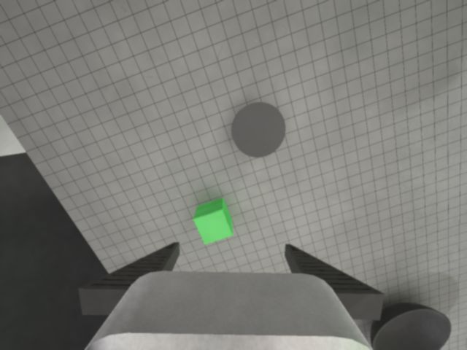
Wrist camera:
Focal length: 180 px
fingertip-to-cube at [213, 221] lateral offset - Left 1.8 cm.
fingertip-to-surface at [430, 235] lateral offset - Right 24.8 cm.
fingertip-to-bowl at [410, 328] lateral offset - Right 25.7 cm.
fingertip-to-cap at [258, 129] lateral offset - Right 2.5 cm.
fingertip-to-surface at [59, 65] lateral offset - Left 15.2 cm.
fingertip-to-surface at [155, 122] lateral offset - Left 7.4 cm.
